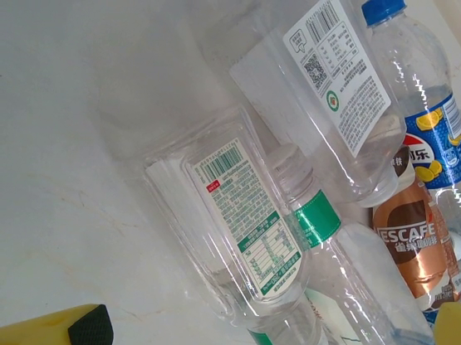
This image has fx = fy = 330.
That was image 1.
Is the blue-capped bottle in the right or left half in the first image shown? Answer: right
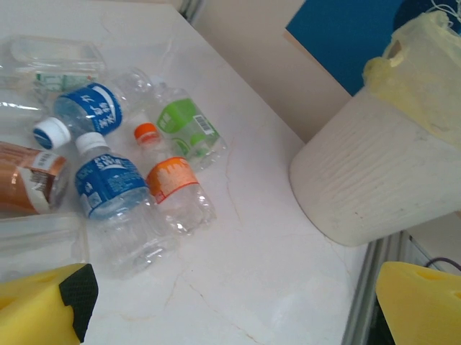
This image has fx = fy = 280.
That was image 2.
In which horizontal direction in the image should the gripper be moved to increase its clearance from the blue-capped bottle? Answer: right
